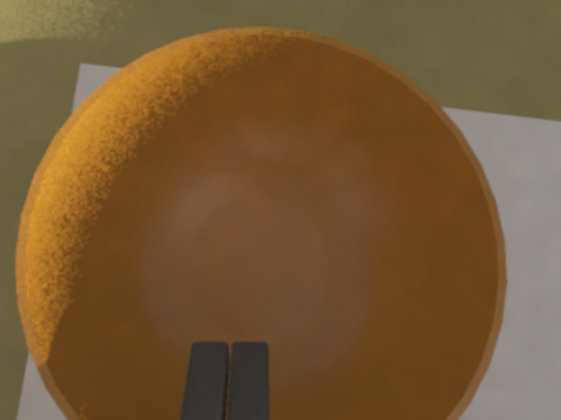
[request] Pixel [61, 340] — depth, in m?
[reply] 0.142 m
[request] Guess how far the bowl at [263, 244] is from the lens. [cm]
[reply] 20.3 cm
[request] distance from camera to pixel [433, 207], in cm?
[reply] 17.9 cm
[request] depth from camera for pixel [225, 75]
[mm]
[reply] 176 mm
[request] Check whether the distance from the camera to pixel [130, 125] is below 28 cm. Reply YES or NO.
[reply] YES
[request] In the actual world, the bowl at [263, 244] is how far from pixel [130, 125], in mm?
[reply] 77 mm
